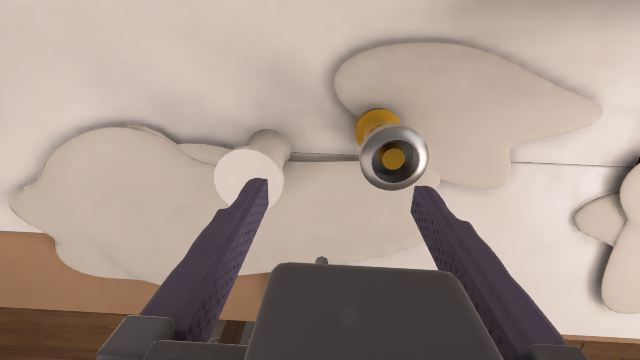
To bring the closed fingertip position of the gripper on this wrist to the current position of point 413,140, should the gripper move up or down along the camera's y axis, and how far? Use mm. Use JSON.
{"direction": "up", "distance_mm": 35}

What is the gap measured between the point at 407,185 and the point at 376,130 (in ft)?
0.152

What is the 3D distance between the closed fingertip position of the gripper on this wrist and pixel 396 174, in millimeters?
74

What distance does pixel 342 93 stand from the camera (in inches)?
10.96

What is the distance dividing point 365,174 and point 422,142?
0.146 feet

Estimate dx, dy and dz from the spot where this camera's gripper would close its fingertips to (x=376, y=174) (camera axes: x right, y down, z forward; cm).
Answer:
(2.9, -1.3, 4.5)

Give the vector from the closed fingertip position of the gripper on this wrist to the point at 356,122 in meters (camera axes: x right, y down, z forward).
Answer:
(0.024, -0.064, 0.118)

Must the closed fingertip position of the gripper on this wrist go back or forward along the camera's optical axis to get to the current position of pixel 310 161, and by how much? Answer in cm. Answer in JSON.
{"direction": "forward", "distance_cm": 14.7}

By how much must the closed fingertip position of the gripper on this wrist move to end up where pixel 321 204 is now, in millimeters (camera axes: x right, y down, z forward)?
(-10, 18, 155)

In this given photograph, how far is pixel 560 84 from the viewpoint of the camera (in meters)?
0.277

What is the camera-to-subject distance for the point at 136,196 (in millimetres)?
327

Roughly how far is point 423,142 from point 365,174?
4.5 cm

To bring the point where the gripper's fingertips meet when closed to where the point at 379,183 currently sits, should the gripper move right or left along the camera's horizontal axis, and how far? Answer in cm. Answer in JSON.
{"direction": "right", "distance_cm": 3.2}

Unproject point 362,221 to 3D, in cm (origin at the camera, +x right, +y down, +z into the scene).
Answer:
(4.7, 4.6, 33.1)

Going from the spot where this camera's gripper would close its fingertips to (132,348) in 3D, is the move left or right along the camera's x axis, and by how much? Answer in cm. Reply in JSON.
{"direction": "left", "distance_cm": 5.3}

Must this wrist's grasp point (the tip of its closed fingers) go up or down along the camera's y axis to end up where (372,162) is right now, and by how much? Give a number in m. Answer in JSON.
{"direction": "up", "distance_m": 0.022}

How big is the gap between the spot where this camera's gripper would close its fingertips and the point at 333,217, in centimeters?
16.4

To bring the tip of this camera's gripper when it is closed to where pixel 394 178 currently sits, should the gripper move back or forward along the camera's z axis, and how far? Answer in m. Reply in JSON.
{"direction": "forward", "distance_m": 0.051}

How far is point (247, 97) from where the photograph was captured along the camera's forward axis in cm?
29.4

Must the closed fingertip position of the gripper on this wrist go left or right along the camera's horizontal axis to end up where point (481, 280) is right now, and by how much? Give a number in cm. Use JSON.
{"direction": "right", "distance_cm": 4.0}
